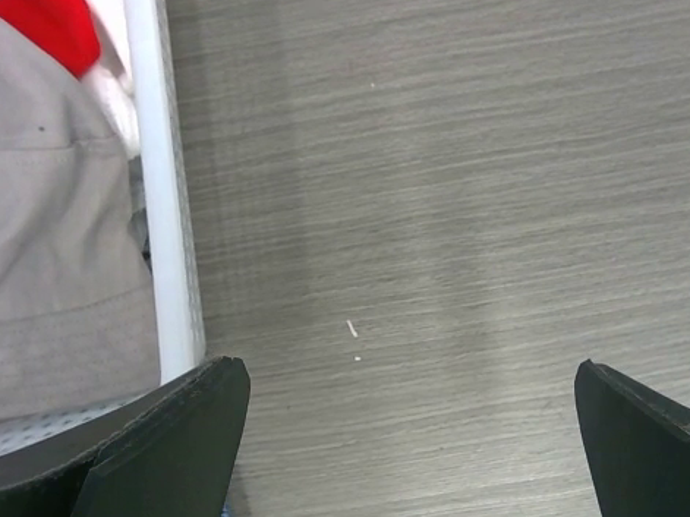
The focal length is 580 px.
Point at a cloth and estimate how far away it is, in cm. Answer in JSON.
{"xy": [56, 333], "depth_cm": 27.4}
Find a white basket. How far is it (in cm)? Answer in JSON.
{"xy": [182, 344], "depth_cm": 23.2}
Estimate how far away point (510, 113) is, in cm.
34.2
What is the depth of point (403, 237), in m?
0.340
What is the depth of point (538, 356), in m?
0.333
